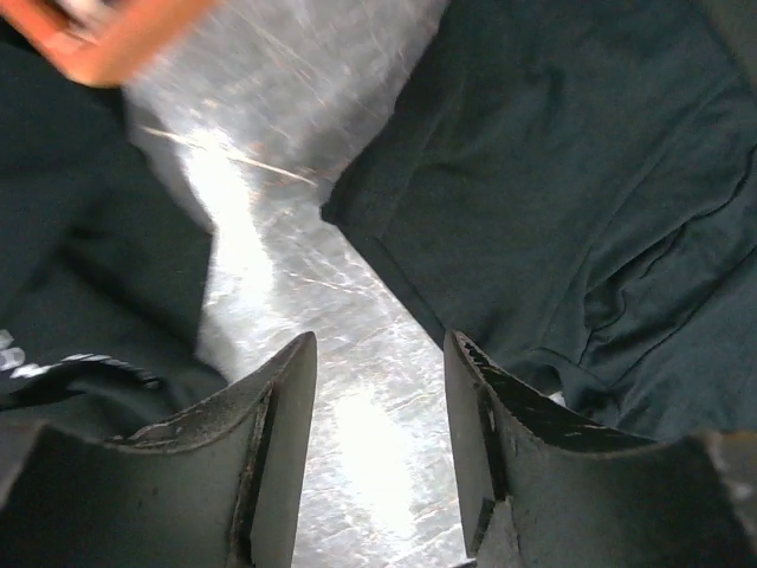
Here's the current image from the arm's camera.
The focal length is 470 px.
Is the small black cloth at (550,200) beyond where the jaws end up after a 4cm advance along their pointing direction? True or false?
True.
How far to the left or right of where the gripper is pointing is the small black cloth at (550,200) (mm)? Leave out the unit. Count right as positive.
79
